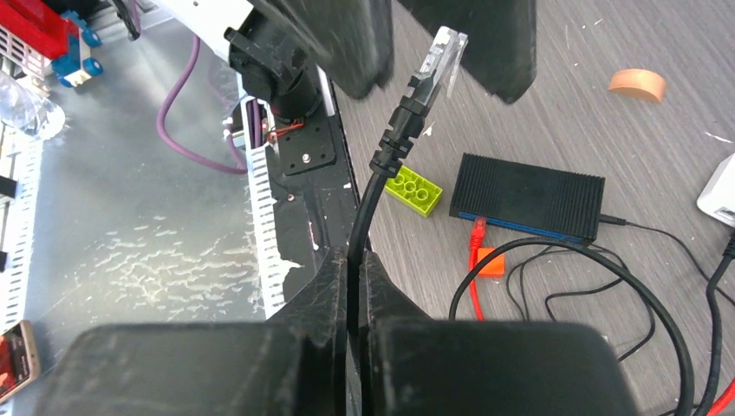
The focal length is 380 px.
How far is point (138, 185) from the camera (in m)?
0.52
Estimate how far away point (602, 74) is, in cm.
42.6
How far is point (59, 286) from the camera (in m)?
0.49
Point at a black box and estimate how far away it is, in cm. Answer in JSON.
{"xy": [534, 199], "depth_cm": 37.1}
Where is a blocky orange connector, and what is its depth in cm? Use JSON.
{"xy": [493, 270], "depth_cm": 35.9}
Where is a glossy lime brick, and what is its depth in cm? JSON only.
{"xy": [417, 192], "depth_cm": 40.5}
